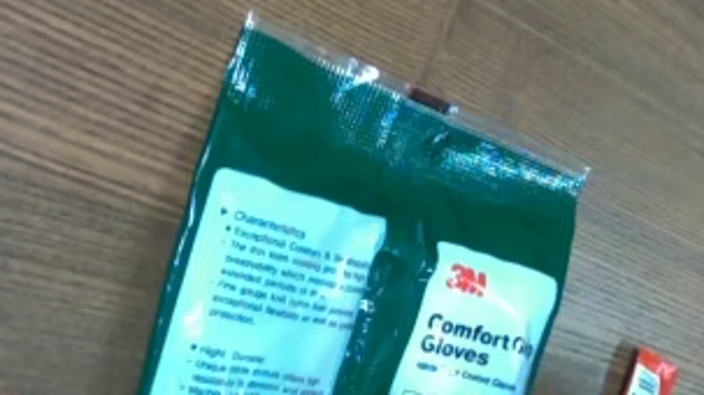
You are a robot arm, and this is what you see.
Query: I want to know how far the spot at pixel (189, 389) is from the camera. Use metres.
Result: I'd say 0.199 metres.
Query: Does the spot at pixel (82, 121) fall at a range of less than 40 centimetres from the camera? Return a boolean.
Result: True
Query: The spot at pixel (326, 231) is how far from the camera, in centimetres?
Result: The camera is 21.5 centimetres from the spot at pixel (326, 231).
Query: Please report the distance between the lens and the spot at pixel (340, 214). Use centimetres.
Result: 21.8 centimetres.
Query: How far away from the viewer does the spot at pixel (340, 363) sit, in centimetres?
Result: I'd say 21.9 centimetres.
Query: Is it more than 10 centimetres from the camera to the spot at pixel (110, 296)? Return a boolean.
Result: True
